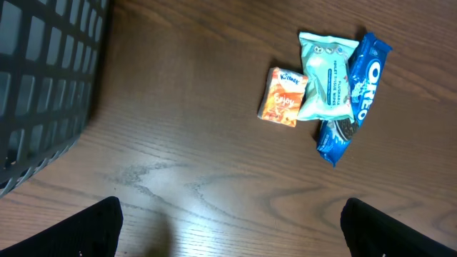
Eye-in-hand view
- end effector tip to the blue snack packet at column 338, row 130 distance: 28.7 centimeters
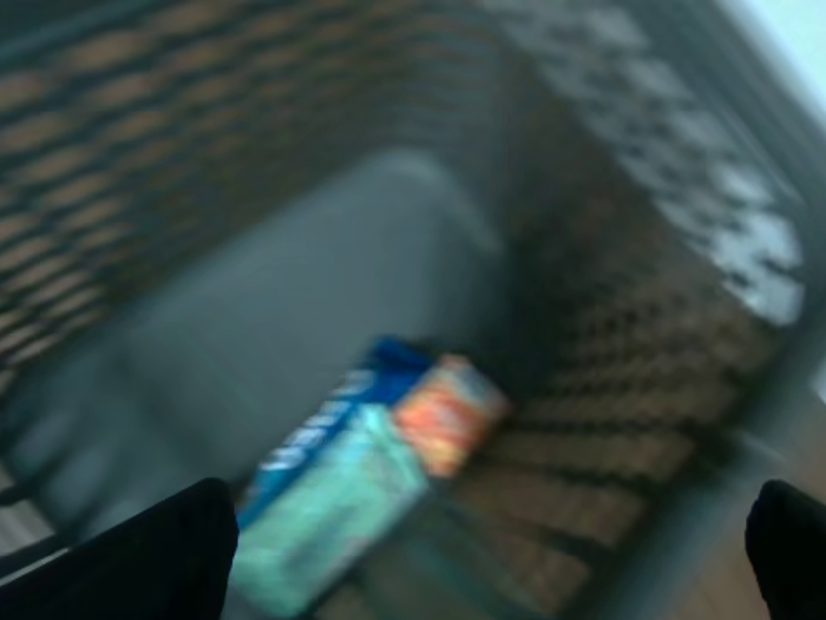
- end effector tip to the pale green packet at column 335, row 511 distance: 28.2 centimeters
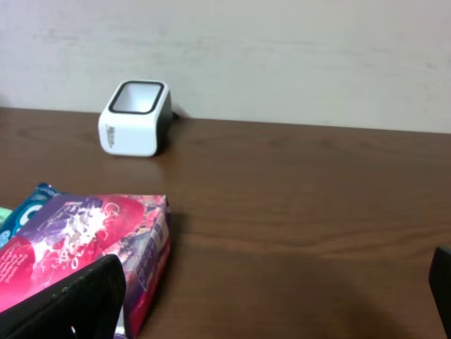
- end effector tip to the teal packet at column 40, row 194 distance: 34.7 centimeters
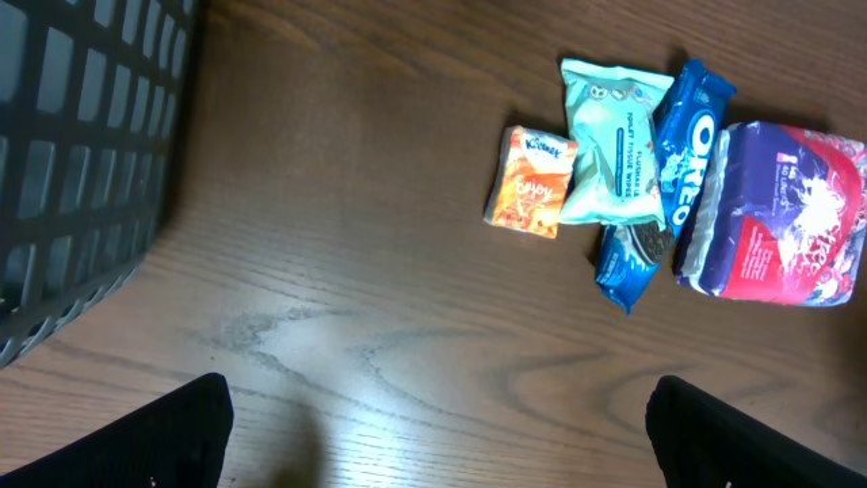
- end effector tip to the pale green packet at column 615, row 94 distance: 28.8 centimeters
